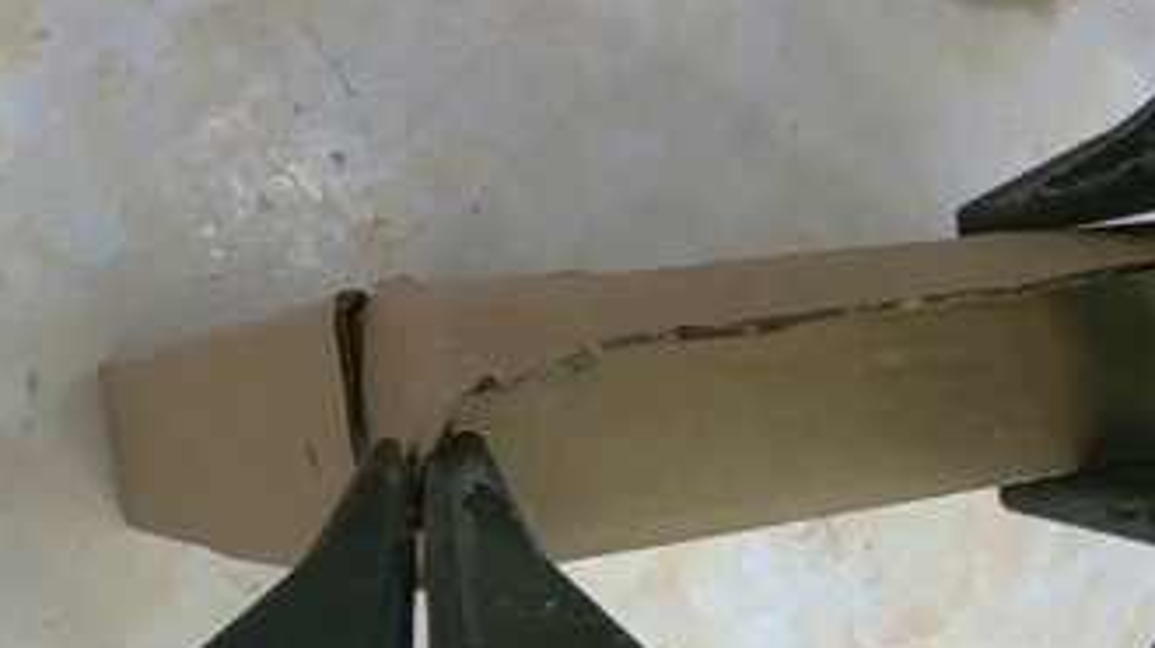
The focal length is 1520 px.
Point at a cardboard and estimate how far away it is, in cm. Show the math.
Pixel: (729, 394)
Edge pixels: (829, 253), (850, 504)
Size in pixels = √((850 − 829)² + (504 − 253)²) = 252 px
Actual size ≈ 3.0 cm
Distance = focal length × actual size / size in pixels = 1520 × 3.0 / 252 = 18.1 cm
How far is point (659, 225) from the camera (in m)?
0.325
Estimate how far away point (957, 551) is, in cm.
34.7
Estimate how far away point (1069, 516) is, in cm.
19.6
